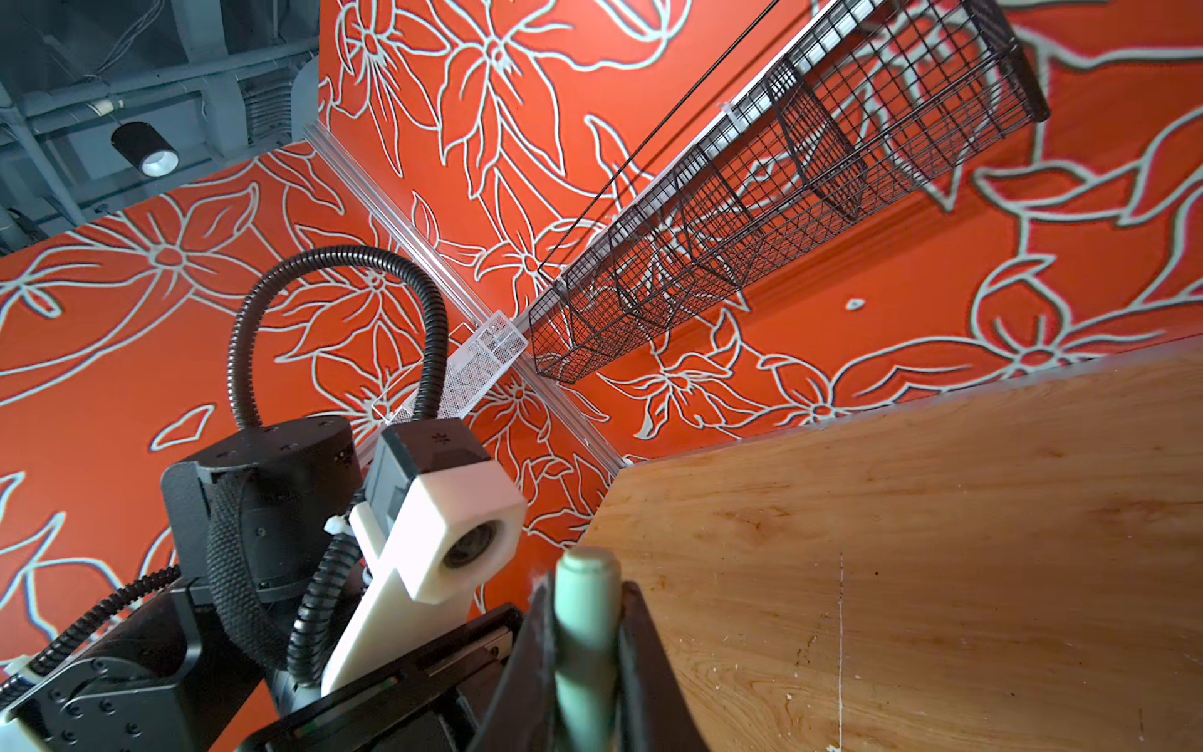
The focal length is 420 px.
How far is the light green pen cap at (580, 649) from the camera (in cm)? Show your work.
Actual size ≈ 1.0 cm
Edges: (558, 648), (616, 651)
Size in pixels = √((616 - 558)² + (651 - 648)²) = 58 px
Depth = focal length · actual size / size in pixels = 420 · 1.0 / 58 = 7.2 cm
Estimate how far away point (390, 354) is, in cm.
82.2
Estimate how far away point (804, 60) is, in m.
0.392
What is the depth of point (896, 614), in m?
0.367
